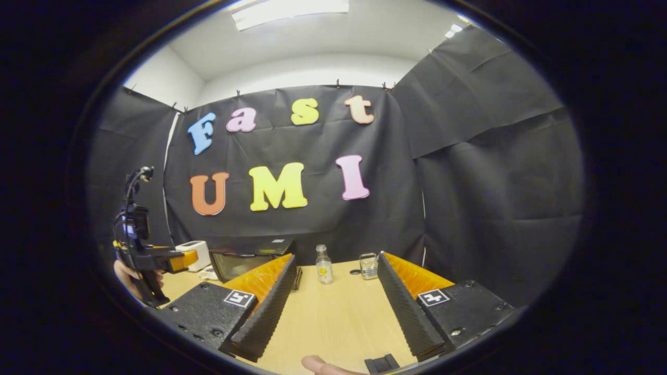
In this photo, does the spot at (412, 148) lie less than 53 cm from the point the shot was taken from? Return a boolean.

False

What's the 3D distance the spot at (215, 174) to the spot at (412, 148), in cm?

135.1 cm.

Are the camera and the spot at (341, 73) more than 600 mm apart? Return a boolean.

True

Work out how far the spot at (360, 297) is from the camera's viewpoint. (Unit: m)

0.475 m.

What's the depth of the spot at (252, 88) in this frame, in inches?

40.4 in.

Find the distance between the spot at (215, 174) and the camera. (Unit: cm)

88.7 cm.

